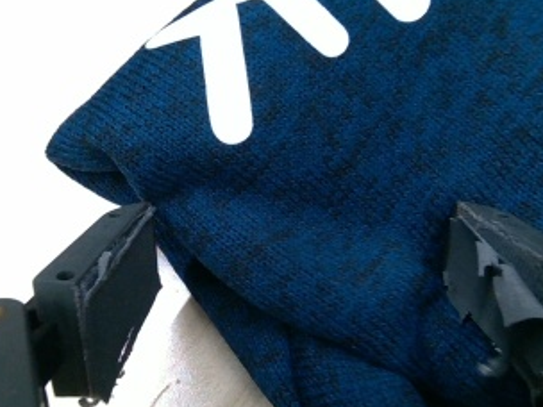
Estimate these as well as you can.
> The spot at pixel <375, 332> or the spot at pixel <272, 209>, which one's closer?
the spot at pixel <375, 332>
> From where the camera sits, does the garment at <388, 197> lie nearer than the spot at pixel <429, 370>?
no
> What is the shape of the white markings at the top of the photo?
The white markings are elongated strokes, several of which have rounded ends.
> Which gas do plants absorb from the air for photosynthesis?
Carbon dioxide.
> Need depth of the spot at pixel <388, 243> from the camera.
around 0.095 m
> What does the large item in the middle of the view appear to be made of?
It appears to be made of soft knitted fabric.
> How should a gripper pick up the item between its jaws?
Pinch a fold and lift gently.
> Is the spot at pixel <388, 181> farther from the camera than the spot at pixel <333, 263>, or is it the other way around?
the spot at pixel <388, 181>
